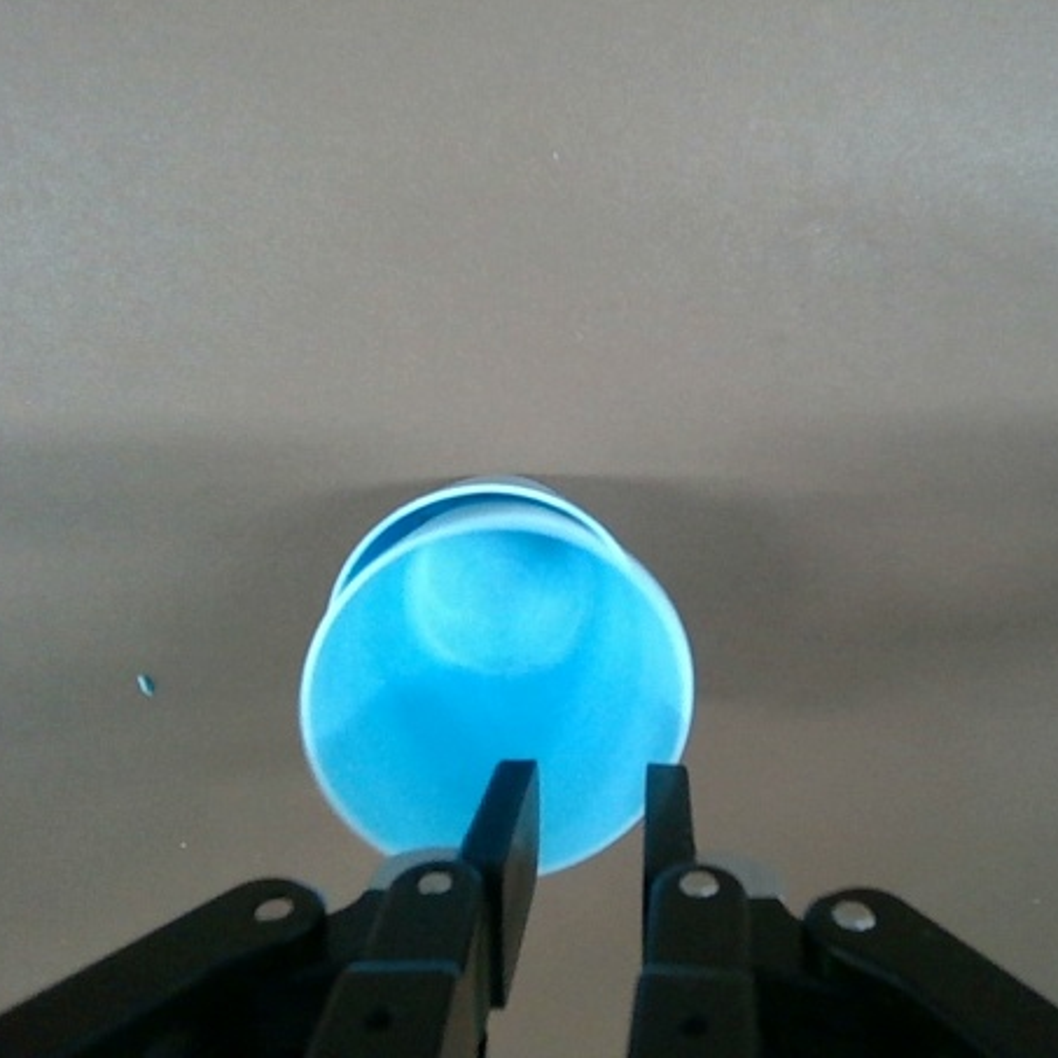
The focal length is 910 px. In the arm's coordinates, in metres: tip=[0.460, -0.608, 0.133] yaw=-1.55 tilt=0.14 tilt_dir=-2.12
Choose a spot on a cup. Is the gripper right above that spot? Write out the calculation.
Cup: at (498, 671)
Spot straight below the gripper: (569, 665)
Offset right in the picture ≈ -0.021 m
Offset up in the picture ≈ -0.005 m
Picture right, in the arm's axes = (cos(yaw), sin(yaw)) = (cos(-1.55), sin(-1.55)) = (0.021, -1.000)
Picture up, in the arm's axes = (-sin(yaw), cos(yaw)) = (1.000, 0.021)
Move = offset right · picture right + offset up · picture up = -0.021 · (0.021, -1.000) + (-0.005) · (1.000, 0.021) = (-0.005, 0.021) m
Goal = tip + move = (0.460, -0.608) + (-0.005, 0.021) = (0.455, -0.587) m
Distance to move = √((-0.005)² + 0.021²) = 0.022 m
Lined up (within 0.02 m)? 0.022 ≥ 0.02, so no
